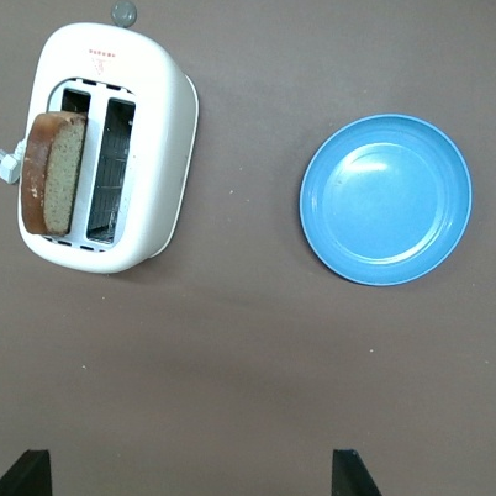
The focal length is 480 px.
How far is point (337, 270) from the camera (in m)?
0.578
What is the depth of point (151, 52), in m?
0.411
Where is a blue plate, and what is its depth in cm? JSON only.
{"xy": [385, 198], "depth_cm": 56.9}
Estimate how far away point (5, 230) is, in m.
0.614
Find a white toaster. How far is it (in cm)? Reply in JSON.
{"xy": [132, 149], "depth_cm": 42.5}
